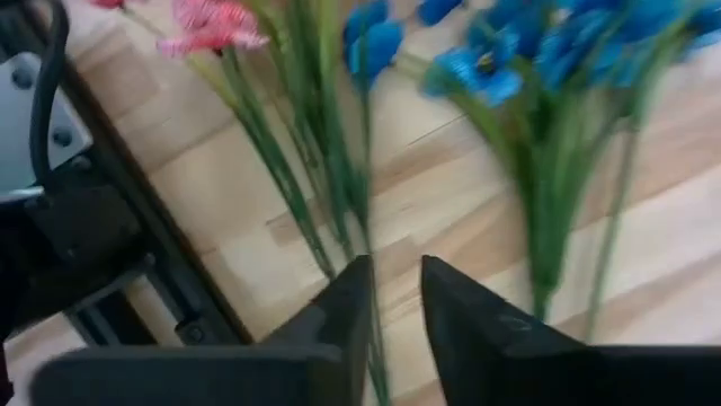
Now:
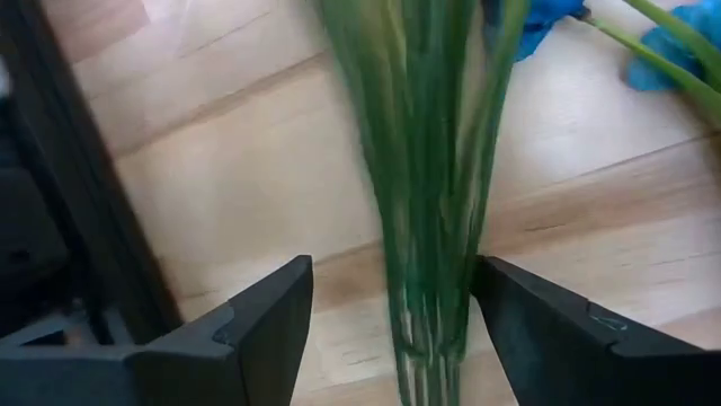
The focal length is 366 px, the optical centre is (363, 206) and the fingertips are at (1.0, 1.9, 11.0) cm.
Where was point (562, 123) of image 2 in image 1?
[395, 119]
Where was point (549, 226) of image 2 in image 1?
[397, 173]
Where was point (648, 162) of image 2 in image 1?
[439, 132]
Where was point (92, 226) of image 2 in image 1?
[147, 215]
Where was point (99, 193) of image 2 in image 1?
[145, 197]
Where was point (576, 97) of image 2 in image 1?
[400, 105]
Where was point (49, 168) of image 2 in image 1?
[118, 183]
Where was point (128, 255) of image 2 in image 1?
[168, 232]
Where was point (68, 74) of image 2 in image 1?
[113, 129]
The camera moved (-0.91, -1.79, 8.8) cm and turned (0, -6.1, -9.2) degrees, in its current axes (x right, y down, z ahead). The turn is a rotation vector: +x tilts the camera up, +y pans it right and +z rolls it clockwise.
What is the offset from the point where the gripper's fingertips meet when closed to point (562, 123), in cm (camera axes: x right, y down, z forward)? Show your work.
Match in image 1: (395, 119)
Lens distortion: small
Without the rotation = (395, 119) rotated by (0, 6.1, 9.2) degrees = (448, 127)
Parallax in x = 448 - 562 = -114 px
Pixels from centre = 448 - 363 = 85 px
Depth = (focal length * move right - pixels from centre * move ahead) / parallax = (366 * (-0.91) - 85 * 8.8) / (-114) = (-333.06 - 748) / (-114) = -1081.06 / (-114) = 9.5 cm
Right of the camera = (x - centre x) * depth / focal length = (562 - 363) * 9.5 / 366 = 5.2 cm
Down from the camera = (y - centre y) * depth / focal length = (123 - 206) * 9.5 / 366 = -2.2 cm
Offset = (right, down, depth) - fingertips = (5.2, -2.2, 9.5) - (1.0, 1.9, 11.0) = (4.2, -4.1, -1.5) cm
Between the fingers? no
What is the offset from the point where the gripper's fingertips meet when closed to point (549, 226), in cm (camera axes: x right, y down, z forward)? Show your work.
Match in image 1: (397, 173)
Lens distortion: small
Without the rotation = (397, 173) rotated by (0, 6.1, 9.2) degrees = (442, 182)
Parallax in x = 442 - 549 = -107 px
Pixels from centre = 442 - 363 = 79 px
Depth = (focal length * move right - pixels from centre * move ahead) / parallax = (366 * (-0.91) - 79 * 8.8) / (-107) = (-333.06 - 695.2) / (-107) = -1028.26 / (-107) = 9.6 cm
Right of the camera = (x - centre x) * depth / focal length = (549 - 363) * 9.6 / 366 = 4.9 cm
Down from the camera = (y - centre y) * depth / focal length = (226 - 206) * 9.6 / 366 = 0.5 cm
Offset = (right, down, depth) - fingertips = (4.9, 0.5, 9.6) - (1.0, 1.9, 11.0) = (3.9, -1.4, -1.4) cm
Between the fingers? maybe
